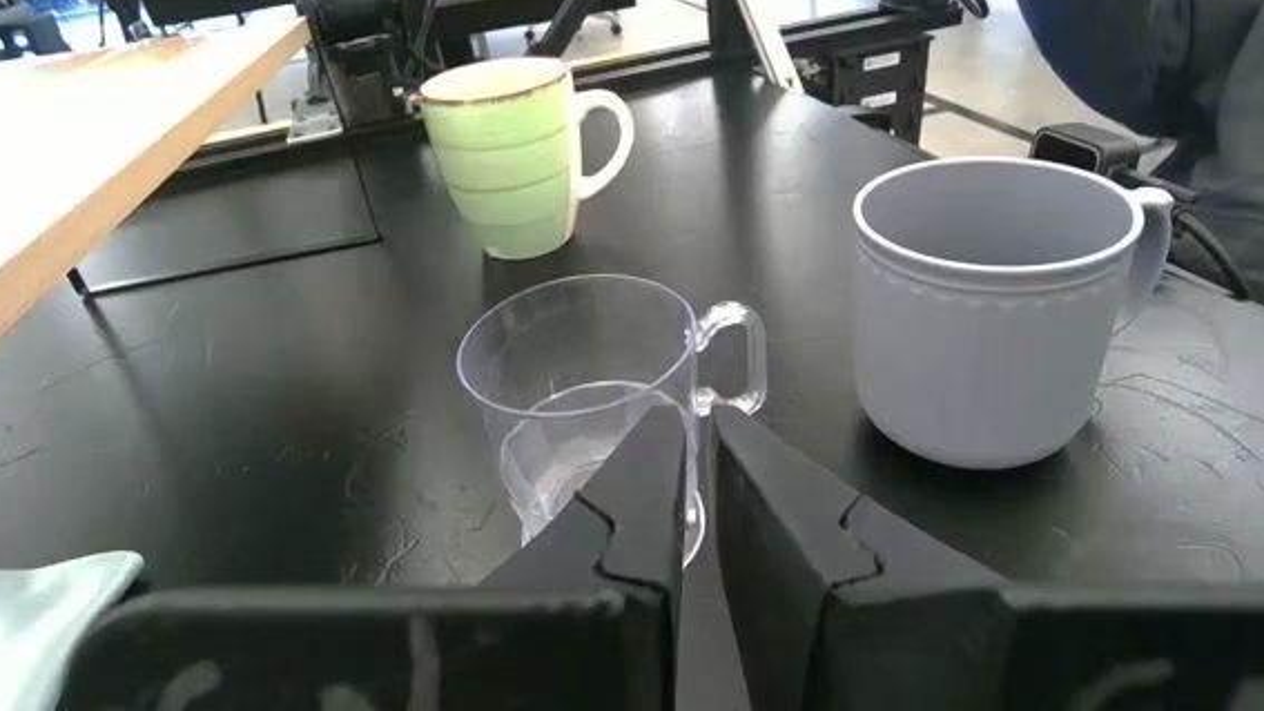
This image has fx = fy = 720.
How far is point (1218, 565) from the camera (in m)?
0.212
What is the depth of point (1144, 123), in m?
0.603
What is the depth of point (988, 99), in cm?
289.4
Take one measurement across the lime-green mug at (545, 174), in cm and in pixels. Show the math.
Physical size ≈ 11.1 cm
Edges: (507, 60), (567, 239)
Apparent size = √((567 − 507)² + (239 − 60)²) = 189 px
